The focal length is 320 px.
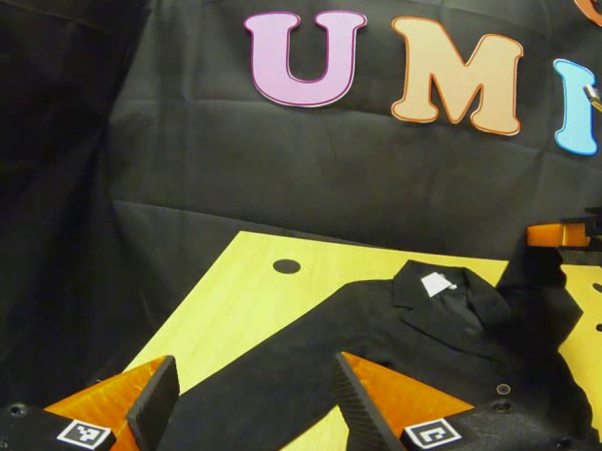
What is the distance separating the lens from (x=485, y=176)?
63.9 centimetres

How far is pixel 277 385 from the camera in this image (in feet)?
0.959

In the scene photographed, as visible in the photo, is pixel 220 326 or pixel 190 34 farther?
pixel 190 34

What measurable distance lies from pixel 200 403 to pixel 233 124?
27.17 inches

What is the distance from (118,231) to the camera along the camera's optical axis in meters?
0.808

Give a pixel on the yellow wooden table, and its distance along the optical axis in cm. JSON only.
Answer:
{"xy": [259, 294], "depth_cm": 46.1}

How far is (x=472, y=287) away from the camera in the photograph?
50.2 cm

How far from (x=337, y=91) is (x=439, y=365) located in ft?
2.126

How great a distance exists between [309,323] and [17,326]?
0.575m

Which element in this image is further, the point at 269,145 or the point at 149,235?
the point at 149,235

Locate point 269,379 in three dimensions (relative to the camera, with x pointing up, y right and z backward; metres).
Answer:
(-0.192, -0.028, -0.298)

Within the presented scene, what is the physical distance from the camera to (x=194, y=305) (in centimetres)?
41.2

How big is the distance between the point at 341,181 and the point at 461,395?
0.573 metres

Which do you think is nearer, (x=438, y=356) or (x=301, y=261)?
(x=438, y=356)

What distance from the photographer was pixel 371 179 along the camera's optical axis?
0.706m

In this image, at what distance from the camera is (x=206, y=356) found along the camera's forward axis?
1.053 feet

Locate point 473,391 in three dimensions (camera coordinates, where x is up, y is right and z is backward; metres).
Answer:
(-0.220, 0.213, -0.273)

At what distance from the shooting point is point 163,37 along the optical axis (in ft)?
2.191
